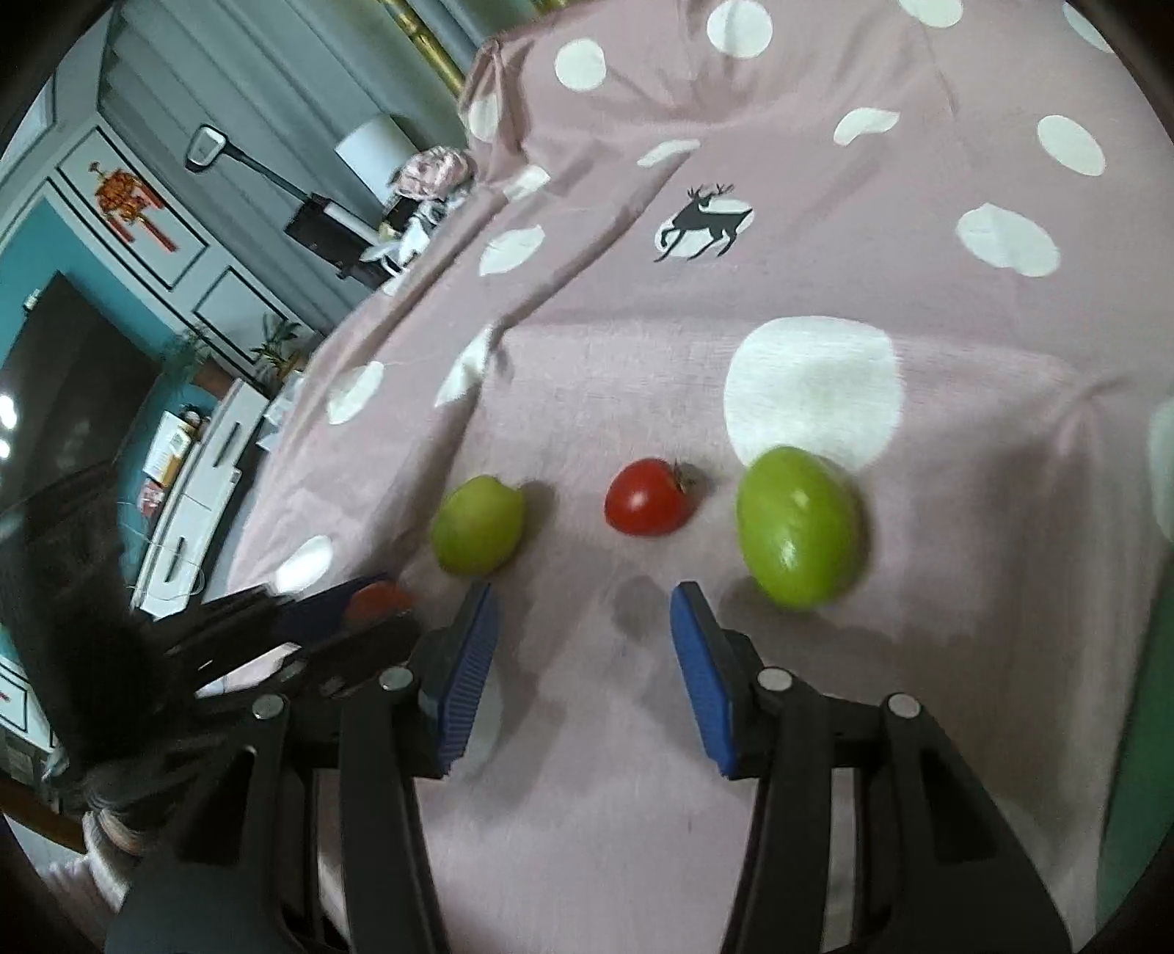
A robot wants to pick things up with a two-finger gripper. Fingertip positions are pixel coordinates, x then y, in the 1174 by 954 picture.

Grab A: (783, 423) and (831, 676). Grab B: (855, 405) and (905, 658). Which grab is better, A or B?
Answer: A

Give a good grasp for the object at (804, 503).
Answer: [[715, 568], [880, 504]]

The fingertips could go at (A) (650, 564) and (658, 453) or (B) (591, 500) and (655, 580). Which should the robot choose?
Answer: A

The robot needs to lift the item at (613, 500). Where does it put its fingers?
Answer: [[604, 584], [692, 432]]

